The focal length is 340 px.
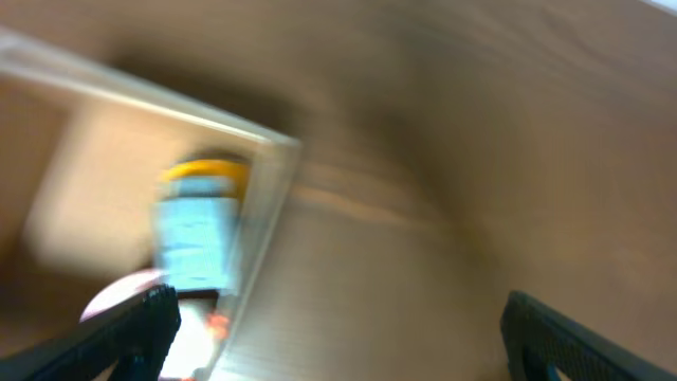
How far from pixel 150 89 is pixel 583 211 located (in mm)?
469

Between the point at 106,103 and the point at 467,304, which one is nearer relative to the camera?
the point at 106,103

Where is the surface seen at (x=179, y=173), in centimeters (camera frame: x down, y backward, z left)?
(-1.2, -25.3, 11.6)

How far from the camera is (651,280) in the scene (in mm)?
386

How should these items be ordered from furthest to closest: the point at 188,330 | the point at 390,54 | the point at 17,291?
the point at 390,54 → the point at 17,291 → the point at 188,330

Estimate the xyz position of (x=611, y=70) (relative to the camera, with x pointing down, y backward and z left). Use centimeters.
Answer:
(-14.2, -40.8, -33.2)

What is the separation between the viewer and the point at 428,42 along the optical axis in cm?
37.1

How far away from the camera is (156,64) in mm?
320

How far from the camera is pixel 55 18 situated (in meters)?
0.309

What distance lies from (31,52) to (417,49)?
366 millimetres

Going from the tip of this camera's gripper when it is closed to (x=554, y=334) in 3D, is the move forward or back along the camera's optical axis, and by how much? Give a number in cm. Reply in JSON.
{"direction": "back", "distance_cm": 2.3}

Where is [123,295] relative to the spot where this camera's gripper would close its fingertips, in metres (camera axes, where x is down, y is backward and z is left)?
(0.043, -0.154, 0.155)

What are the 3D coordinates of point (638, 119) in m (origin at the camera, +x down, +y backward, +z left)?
(-0.084, -0.407, -0.363)

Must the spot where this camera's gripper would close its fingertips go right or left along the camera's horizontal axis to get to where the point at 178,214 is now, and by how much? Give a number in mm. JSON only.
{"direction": "left", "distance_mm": 110}

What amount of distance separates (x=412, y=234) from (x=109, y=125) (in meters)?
0.302

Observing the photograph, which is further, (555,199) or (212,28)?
(555,199)

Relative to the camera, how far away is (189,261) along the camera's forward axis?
0.803 feet

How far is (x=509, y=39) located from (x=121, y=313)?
444 millimetres

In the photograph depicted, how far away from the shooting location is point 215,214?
243 mm

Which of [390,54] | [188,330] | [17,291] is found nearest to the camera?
[188,330]

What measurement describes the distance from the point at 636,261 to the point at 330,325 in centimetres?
35.5

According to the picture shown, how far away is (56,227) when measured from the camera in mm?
291

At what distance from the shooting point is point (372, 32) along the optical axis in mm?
361

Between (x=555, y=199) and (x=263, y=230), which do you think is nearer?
(x=263, y=230)

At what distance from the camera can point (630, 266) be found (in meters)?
0.384

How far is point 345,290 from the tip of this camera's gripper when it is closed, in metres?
0.242

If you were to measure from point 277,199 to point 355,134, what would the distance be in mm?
101
